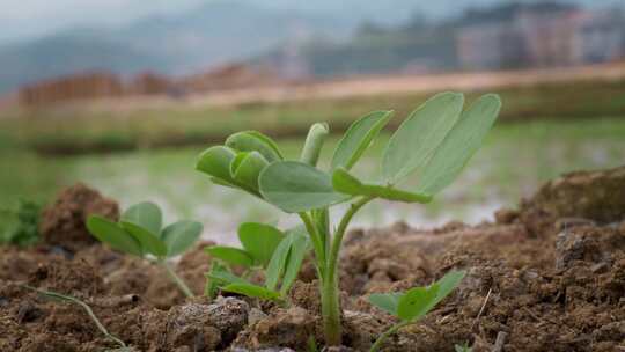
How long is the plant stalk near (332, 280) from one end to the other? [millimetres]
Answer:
56
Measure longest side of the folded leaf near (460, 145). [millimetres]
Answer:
45
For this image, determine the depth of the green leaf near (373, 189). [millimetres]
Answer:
442
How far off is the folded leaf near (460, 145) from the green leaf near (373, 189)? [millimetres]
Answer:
48
